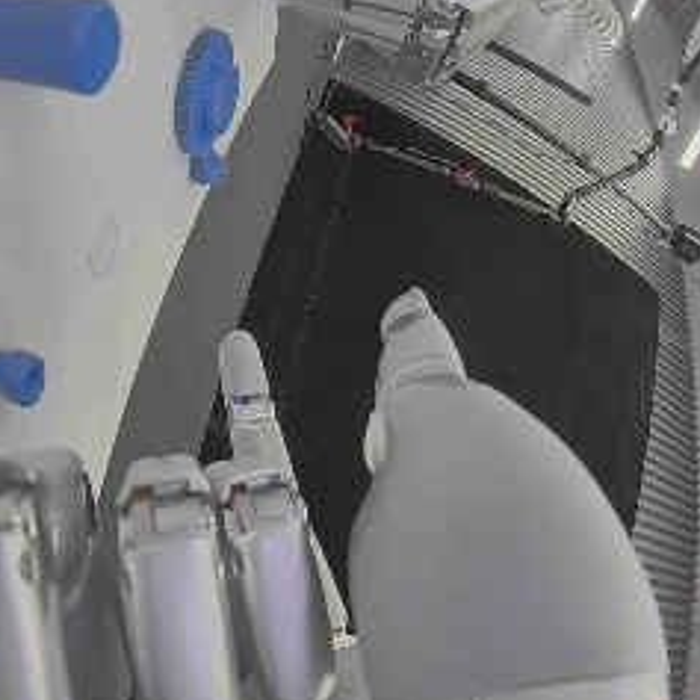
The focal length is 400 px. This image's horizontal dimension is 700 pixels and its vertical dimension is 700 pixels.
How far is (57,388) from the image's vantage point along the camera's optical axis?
14.9cm

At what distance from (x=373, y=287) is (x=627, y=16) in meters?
3.183

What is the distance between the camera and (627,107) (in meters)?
1.964

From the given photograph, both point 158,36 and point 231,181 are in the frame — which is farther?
point 231,181

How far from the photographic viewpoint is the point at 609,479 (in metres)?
1.092

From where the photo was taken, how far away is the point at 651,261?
4.984 ft

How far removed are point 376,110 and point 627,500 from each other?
1.279 meters

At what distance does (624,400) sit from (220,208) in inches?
53.75

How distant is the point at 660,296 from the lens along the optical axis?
4.269 feet

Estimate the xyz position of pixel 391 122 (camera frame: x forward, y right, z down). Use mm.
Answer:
(1066, 113, -517)

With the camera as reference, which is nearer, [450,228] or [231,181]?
[231,181]

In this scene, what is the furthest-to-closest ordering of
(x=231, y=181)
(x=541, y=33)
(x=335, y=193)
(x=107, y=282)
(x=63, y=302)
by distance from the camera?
(x=335, y=193), (x=541, y=33), (x=231, y=181), (x=107, y=282), (x=63, y=302)

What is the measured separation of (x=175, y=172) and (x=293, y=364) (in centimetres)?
72.9

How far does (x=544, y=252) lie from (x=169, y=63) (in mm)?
1241

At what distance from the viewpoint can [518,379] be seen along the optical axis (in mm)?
1068

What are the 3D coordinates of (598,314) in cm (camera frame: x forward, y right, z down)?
(119.8, 83.9, -11.6)

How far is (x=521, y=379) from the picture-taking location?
107.1cm

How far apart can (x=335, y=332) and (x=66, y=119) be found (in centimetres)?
87.5

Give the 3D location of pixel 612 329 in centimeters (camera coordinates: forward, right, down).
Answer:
(120.8, 91.1, -8.0)

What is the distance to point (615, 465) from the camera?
1117mm

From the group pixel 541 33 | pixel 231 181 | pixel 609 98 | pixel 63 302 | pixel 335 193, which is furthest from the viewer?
pixel 609 98

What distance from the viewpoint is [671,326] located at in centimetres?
147.9

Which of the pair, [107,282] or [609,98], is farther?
[609,98]
